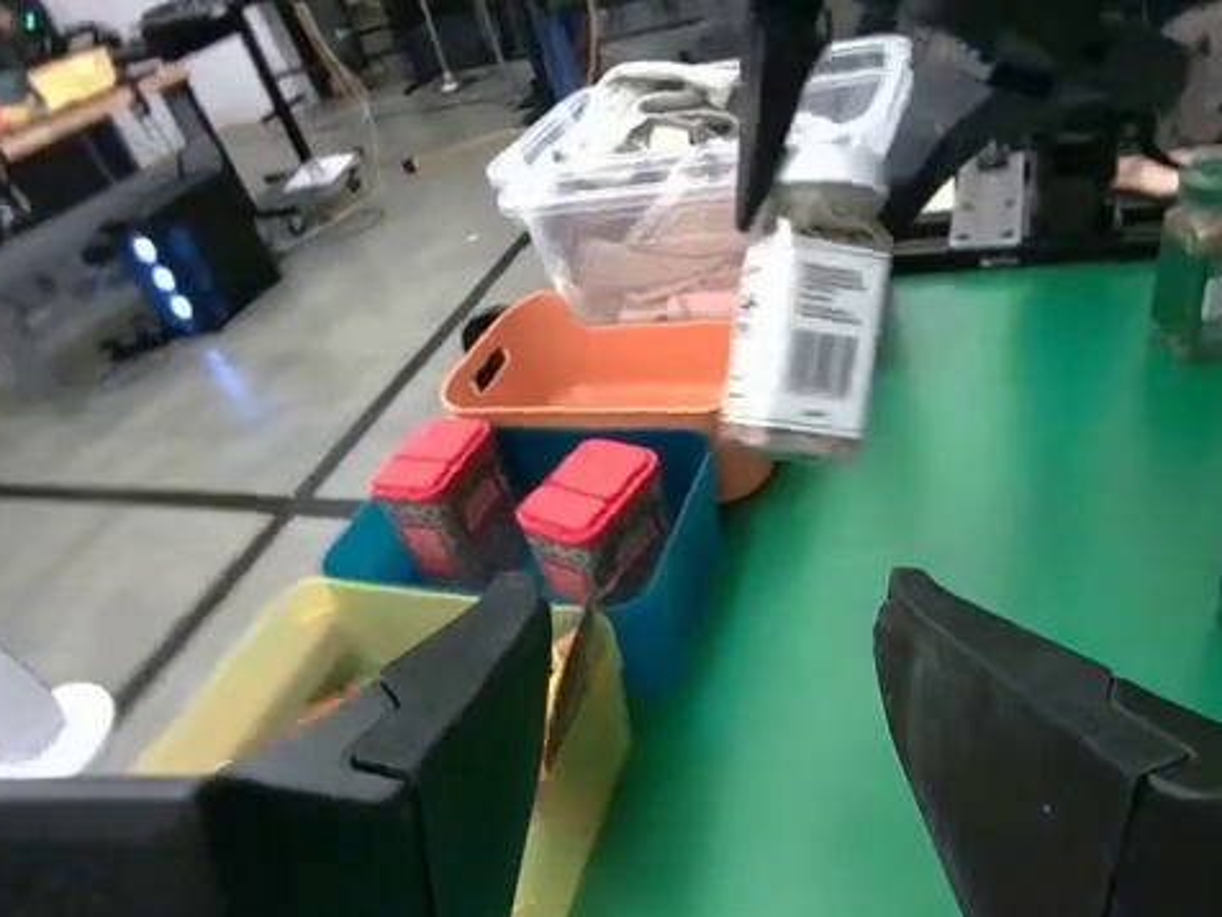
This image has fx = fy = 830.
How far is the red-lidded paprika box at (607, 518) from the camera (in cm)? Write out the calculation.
Physical size ≈ 6.9 cm
Edge pixels: (524, 531), (664, 510)
Size in the image = sqrt((664 - 524)^2 + (531 - 510)^2) = 142 px
Distance from the camera = focal length * physical size / size in the image = 830 * 6.9 / 142 = 40.3 cm
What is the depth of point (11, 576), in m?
2.192
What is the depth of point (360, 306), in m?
3.047
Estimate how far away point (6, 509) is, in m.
2.481
